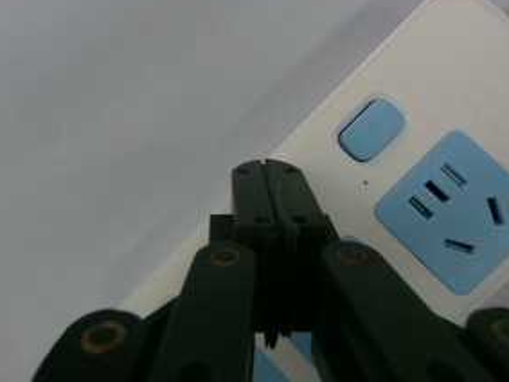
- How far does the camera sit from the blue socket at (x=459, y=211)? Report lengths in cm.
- Approximately 10.8 centimetres.
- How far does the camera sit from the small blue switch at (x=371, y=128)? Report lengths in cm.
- Approximately 11.2 centimetres.
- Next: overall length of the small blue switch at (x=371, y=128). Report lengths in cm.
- Roughly 1.9 centimetres at its longest.
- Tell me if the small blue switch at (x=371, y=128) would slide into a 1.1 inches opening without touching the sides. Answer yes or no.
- Yes
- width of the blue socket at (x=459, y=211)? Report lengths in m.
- 0.033 metres
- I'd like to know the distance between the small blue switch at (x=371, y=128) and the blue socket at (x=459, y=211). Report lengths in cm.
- Approximately 3.3 centimetres.
